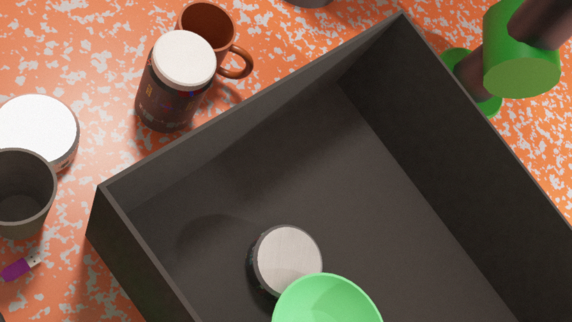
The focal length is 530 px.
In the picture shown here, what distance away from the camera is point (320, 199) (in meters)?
0.680

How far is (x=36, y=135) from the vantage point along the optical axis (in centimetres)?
54.1

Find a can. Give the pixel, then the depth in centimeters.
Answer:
[40,127], 54.6 centimeters

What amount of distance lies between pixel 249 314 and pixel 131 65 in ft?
1.077

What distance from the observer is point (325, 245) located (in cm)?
66.1

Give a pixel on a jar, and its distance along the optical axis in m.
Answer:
[174,81], 0.527 m

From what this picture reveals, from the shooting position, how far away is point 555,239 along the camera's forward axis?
2.032 feet

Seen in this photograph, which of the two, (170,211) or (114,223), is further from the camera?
(170,211)

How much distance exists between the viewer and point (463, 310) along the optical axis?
0.705m

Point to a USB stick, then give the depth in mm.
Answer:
(20, 267), 516 mm

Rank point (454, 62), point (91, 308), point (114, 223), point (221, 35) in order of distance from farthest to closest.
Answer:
point (454, 62), point (221, 35), point (91, 308), point (114, 223)

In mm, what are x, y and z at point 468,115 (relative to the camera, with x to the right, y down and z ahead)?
(214, -53, 621)

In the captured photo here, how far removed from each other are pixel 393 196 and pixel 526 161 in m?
0.278

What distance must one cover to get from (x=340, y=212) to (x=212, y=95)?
0.222m

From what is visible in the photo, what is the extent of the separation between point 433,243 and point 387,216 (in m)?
0.077

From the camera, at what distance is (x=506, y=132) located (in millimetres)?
863

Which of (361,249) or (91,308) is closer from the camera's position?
(91,308)

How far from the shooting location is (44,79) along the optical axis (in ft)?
1.970

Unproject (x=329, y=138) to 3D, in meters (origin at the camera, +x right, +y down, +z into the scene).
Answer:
(0.059, -0.030, 0.720)

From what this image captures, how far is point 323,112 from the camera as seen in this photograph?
0.731 m
